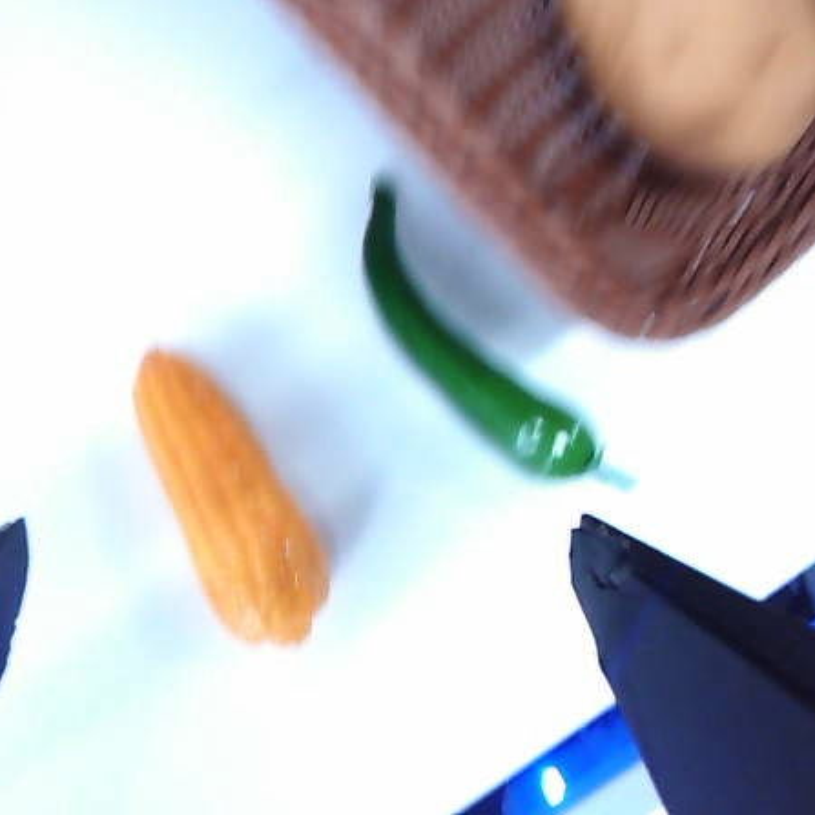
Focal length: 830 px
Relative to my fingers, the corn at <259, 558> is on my left.
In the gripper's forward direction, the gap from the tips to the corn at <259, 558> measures 14.6 centimeters.
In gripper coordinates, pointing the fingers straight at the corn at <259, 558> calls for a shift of 1.6 centimeters to the left and 9.6 centimeters down.
